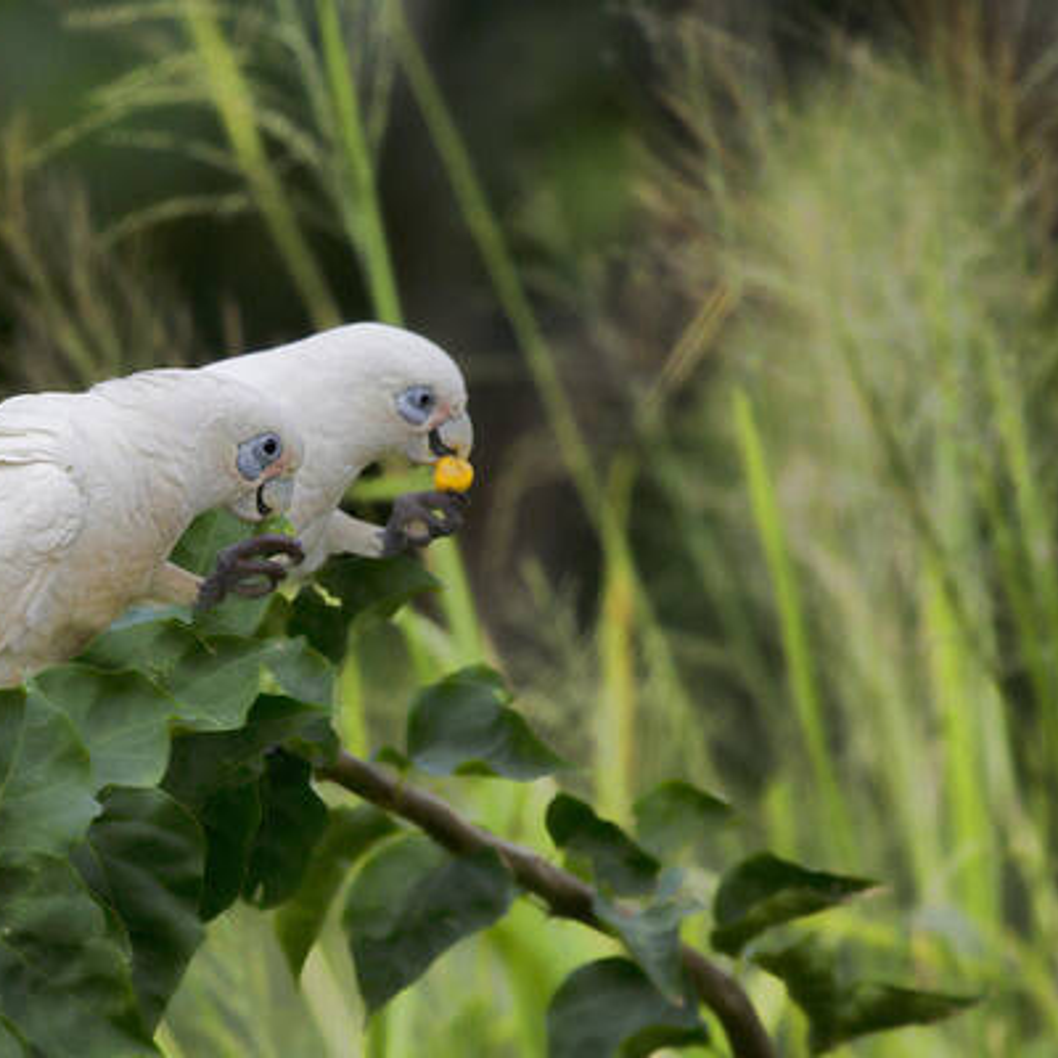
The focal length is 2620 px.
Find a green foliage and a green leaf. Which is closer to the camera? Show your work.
Green foliage: pixel (419, 911), depth ≈ 136.5 cm
Green leaf: pixel (149, 887), depth ≈ 119.4 cm
Comparison: 119.4 < 136.5
Closer to the camera: green leaf
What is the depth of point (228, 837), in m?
1.273
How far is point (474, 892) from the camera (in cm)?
135.8
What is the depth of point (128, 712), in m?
1.169
